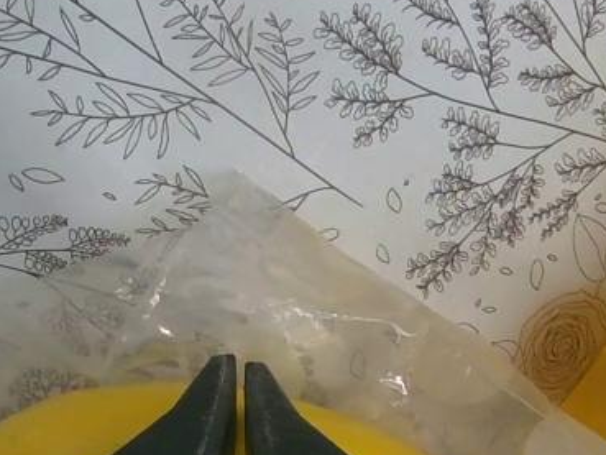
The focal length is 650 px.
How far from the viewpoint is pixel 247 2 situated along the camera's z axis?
0.157 metres

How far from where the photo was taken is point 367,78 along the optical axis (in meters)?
0.171

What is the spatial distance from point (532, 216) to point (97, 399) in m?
0.136

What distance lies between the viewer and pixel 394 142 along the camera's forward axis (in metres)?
0.178

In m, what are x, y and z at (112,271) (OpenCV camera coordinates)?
(-0.048, 0.011, 0.160)

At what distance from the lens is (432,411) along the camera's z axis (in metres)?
0.189

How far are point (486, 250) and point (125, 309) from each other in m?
0.106

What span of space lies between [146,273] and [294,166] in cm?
4.7

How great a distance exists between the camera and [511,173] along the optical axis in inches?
7.58

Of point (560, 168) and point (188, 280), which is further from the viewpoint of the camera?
point (560, 168)

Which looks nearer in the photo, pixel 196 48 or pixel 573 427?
pixel 196 48

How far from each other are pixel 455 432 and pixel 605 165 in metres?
0.092

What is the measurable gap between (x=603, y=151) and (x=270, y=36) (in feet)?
0.353

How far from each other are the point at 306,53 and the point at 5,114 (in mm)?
73

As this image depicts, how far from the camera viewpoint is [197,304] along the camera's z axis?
0.168 m

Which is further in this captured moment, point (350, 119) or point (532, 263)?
point (532, 263)

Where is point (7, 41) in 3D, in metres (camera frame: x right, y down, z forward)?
(-0.065, -0.041, 0.141)

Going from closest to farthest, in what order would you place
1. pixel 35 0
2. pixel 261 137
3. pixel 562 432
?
pixel 35 0 → pixel 261 137 → pixel 562 432

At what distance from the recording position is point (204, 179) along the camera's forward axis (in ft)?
0.534

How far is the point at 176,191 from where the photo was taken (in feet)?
0.527

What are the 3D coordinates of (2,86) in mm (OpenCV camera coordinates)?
(-67, -32, 142)

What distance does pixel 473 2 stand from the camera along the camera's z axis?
0.578 ft

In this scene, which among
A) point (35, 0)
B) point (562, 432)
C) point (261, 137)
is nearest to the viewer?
point (35, 0)
